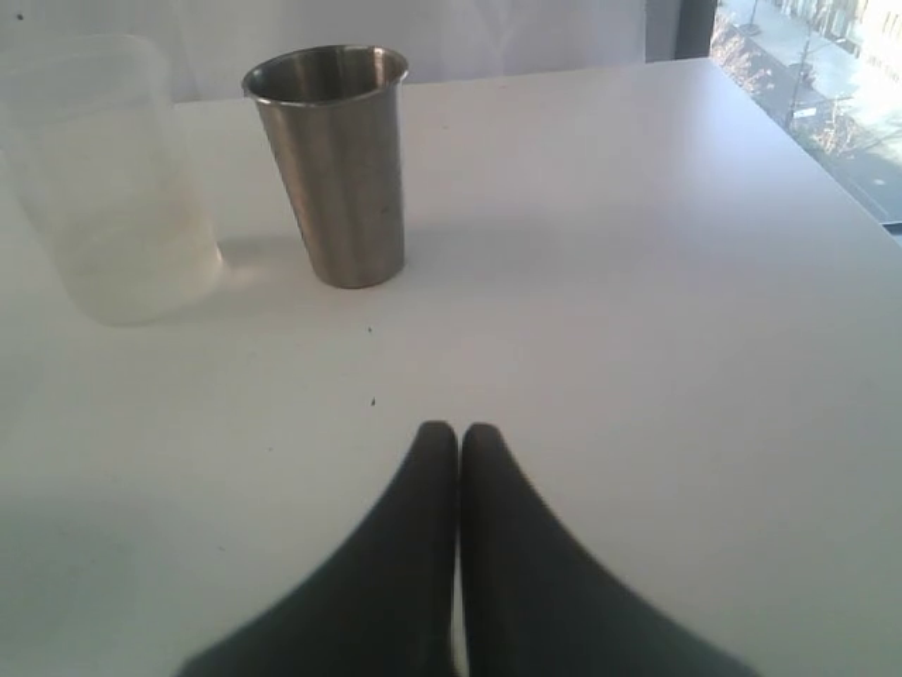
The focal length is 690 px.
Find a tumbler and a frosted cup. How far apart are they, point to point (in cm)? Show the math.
Tumbler: pixel (331, 162), depth ~ 36.7 cm
Frosted cup: pixel (112, 177), depth ~ 37.0 cm
Offset in the image plane ~ 11.6 cm
Depth offset = 37.0 - 36.7 = 0.3 cm
Straight-line distance = sqrt(offset in the image plane**2 + depth offset**2) = sqrt(11.6**2 + 0.3**2) = 11.6 cm
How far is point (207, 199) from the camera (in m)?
0.551
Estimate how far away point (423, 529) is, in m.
0.083
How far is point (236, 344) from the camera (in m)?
0.395
